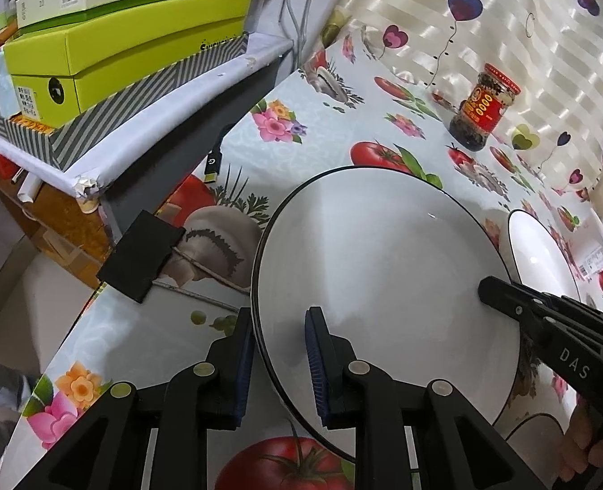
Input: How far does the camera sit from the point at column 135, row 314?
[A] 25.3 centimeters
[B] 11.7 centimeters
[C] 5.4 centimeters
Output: [B] 11.7 centimeters
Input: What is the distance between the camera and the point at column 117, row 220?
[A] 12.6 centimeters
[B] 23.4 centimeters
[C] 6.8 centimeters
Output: [B] 23.4 centimeters
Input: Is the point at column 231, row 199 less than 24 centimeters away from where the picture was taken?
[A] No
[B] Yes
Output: [B] Yes
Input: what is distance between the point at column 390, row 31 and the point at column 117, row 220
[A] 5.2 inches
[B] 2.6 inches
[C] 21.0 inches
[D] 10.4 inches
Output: [C] 21.0 inches
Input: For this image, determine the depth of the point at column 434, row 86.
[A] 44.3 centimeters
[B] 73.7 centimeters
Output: [A] 44.3 centimeters
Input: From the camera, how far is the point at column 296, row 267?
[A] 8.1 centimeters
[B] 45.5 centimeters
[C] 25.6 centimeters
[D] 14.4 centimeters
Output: [D] 14.4 centimeters
